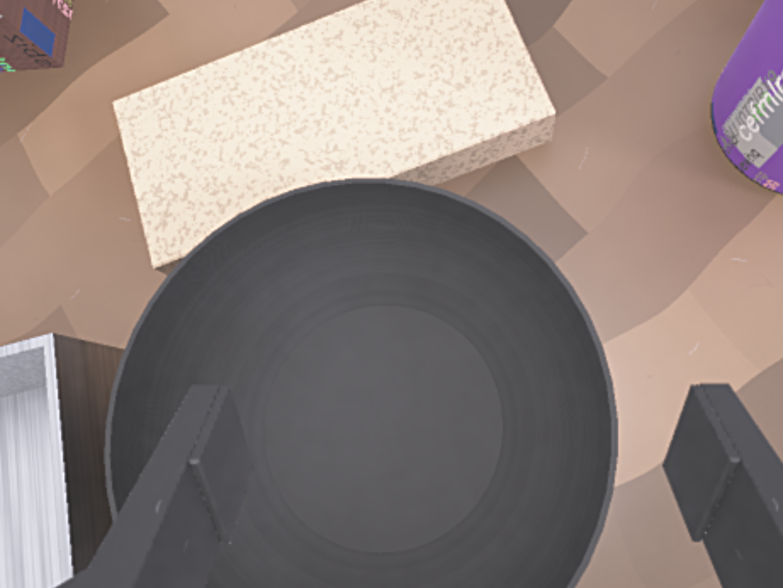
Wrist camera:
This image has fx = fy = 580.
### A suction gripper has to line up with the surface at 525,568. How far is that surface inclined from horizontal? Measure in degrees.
54 deg.

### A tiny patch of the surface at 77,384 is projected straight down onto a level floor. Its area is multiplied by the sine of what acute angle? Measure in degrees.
0 deg.

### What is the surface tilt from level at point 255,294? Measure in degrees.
48 deg.

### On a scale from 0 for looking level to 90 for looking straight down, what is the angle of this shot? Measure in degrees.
72 deg.

